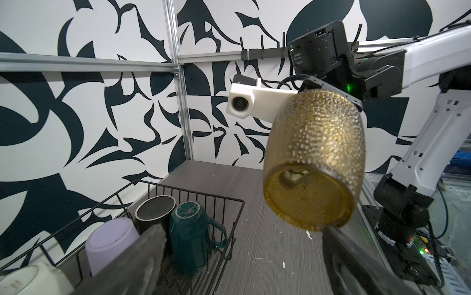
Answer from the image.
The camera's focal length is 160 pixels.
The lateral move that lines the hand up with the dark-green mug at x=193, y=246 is 8.7 cm to the left.
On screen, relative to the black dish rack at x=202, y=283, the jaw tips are higher.
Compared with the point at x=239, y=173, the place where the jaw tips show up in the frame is lower.
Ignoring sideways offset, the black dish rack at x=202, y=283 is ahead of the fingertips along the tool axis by 11.6 cm.
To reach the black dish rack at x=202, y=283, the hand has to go left.
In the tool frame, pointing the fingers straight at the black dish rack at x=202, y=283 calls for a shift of 7.9 cm to the left and 30.7 cm down.
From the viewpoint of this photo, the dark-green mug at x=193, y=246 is 31.0 cm away.
